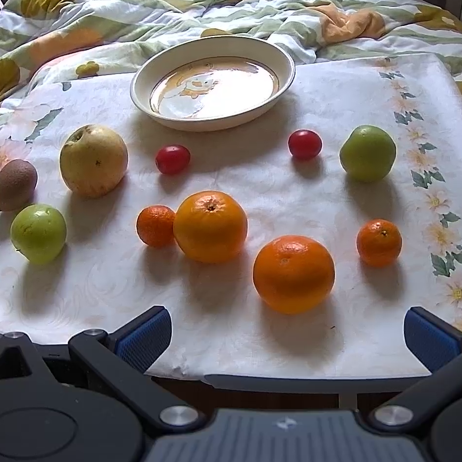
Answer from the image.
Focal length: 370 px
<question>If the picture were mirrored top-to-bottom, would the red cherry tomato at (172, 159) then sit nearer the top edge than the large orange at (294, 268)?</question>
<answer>No.</answer>
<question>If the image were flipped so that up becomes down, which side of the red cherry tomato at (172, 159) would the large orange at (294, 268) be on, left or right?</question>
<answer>Right.</answer>
